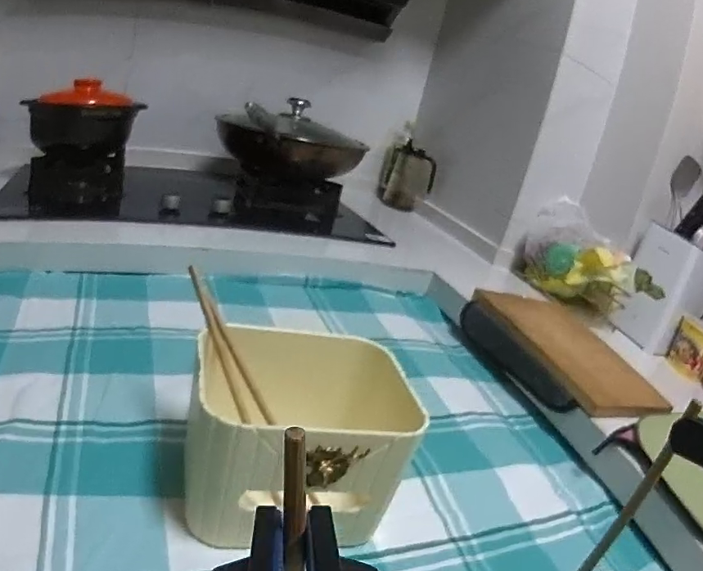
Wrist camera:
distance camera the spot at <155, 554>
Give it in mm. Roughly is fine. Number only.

304

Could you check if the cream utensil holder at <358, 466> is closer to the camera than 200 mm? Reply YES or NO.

NO

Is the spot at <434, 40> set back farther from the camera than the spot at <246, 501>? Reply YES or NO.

YES

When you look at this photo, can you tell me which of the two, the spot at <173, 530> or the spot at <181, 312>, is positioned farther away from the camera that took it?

spot at <181, 312>

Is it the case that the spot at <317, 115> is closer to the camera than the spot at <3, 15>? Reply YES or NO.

NO

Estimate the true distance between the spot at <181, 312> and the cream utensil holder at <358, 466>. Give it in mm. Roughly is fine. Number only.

397

